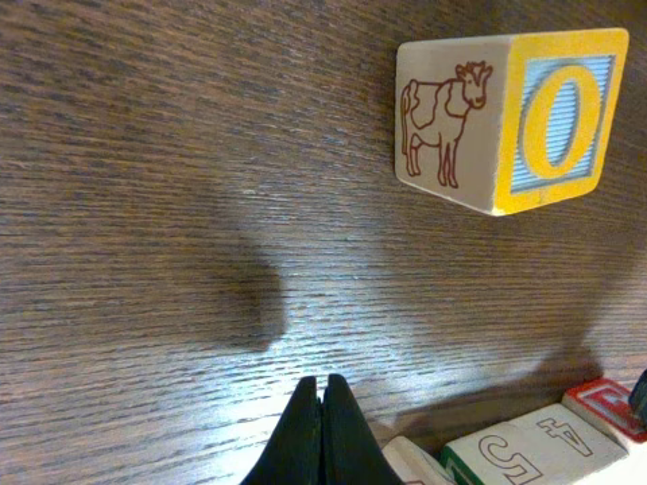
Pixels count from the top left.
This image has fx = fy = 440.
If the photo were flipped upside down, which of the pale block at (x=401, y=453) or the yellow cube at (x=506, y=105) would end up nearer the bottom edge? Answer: the yellow cube
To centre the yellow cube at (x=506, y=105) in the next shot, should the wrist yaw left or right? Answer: right
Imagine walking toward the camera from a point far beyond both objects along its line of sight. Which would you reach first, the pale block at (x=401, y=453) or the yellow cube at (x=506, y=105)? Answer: the pale block
